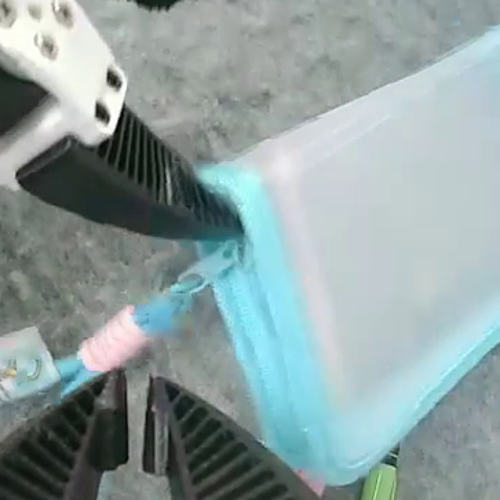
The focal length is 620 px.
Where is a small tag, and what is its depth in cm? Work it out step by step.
Position in the image: (13, 368)
Edge pixels: (1, 336), (21, 397)
Apparent size = sqrt((21 - 1)**2 + (397 - 336)**2) = 64 px
Real size ~ 2.6 cm
Distance = focal length * real size / apparent size = 620 * 2.6 / 64 = 25.2 cm
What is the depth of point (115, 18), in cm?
29.2
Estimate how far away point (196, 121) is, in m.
0.291
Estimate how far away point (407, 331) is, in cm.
22.8
